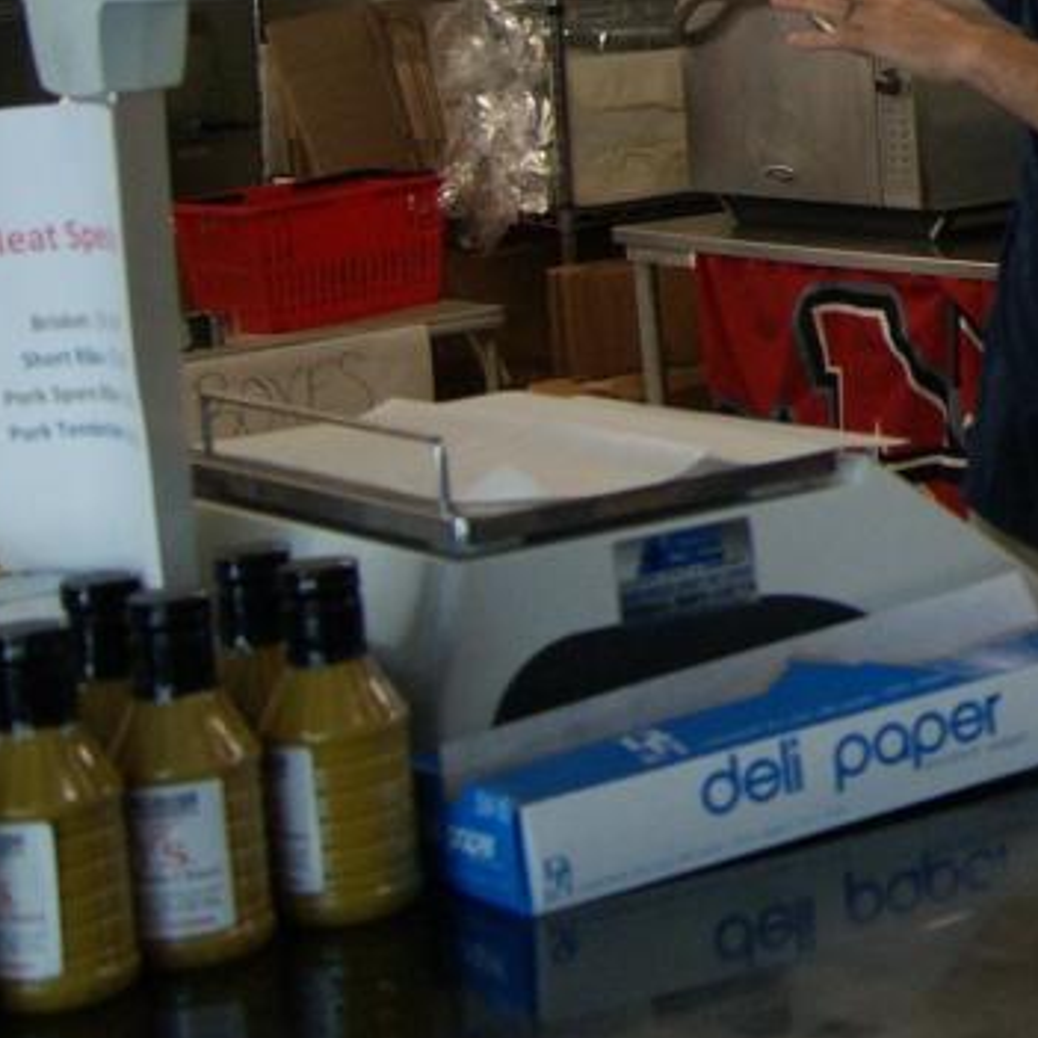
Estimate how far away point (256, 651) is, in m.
2.084
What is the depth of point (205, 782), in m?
1.984
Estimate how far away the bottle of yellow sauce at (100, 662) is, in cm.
200.6
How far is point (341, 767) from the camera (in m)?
2.039
